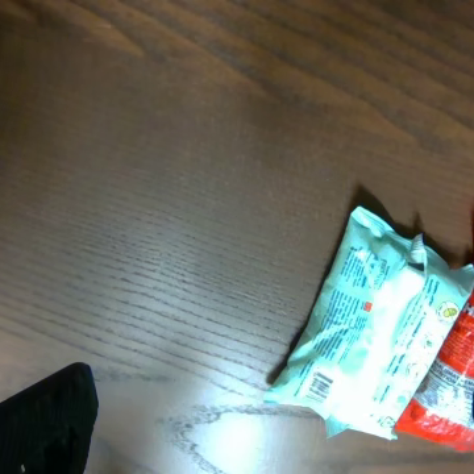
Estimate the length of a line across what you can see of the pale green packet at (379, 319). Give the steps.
Real size ≈ 13.4 cm
Edges: (327, 428), (419, 236)
Size in the image = √((419 - 327)² + (428 - 236)²) = 213 px
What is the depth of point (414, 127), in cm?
24.7
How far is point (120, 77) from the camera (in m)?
0.235
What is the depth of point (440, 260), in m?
0.249
